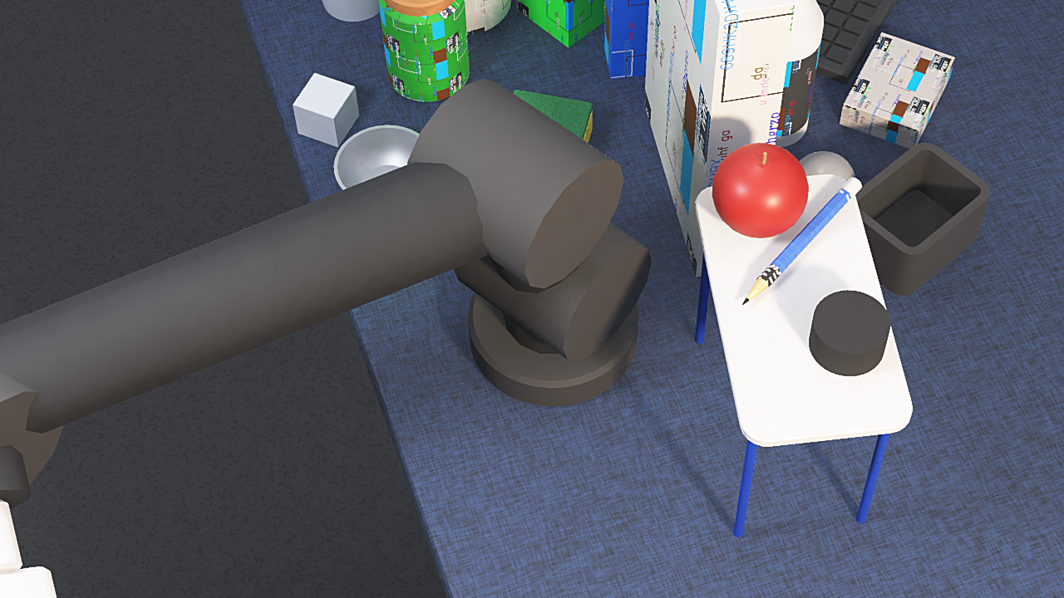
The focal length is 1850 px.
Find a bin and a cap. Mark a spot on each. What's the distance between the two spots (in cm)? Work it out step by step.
Bin: pixel (920, 216), depth ~ 153.6 cm
Cap: pixel (849, 333), depth ~ 123.5 cm
Difference in the image plane ~ 14.4 cm
Depth difference = 153.6 - 123.5 = 30.1 cm
Total distance = sqrt(difference in the image plane**2 + depth difference**2) = sqrt(14.4**2 + 30.1**2) = 33.4 cm
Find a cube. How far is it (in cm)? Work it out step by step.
Location: (326, 110)
Edges: (315, 139), (336, 80)
Span in the image = sqrt((336 - 315)**2 + (139 - 80)**2) = 63 px
Real span ~ 5.4 cm
Depth = focal length * real span / span in the image = 1850 * 5.4 / 63 = 158.6 cm
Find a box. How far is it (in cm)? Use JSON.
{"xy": [712, 90], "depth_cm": 131.9}
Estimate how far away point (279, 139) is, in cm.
249.3
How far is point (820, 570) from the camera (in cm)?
135.8
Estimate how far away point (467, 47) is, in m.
1.604
